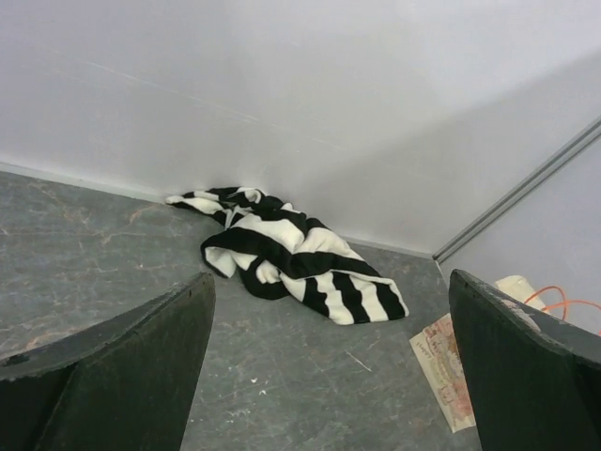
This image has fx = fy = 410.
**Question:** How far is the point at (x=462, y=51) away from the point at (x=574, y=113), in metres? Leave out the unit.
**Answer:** 0.354

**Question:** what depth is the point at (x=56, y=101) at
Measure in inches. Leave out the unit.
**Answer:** 26.4

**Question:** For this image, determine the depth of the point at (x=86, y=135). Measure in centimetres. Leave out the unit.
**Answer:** 72.4

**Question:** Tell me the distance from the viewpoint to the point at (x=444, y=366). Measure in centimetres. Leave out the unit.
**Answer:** 83.1

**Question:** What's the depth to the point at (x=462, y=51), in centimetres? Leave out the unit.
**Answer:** 69.5

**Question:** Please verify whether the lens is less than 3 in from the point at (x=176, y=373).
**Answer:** no

